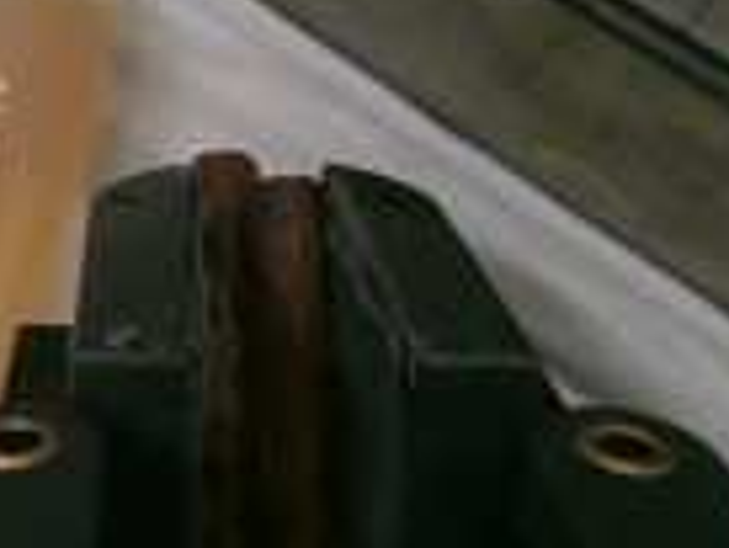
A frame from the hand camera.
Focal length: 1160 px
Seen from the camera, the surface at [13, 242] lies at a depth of 10.2 centimetres.
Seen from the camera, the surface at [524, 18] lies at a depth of 10.0 centimetres.
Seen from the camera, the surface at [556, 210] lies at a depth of 12.2 centimetres.
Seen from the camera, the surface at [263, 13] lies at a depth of 12.9 centimetres.
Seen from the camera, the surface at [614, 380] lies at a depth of 11.7 centimetres.
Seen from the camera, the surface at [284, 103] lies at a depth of 12.5 centimetres.
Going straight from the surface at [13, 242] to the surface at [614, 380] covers 5.8 centimetres.
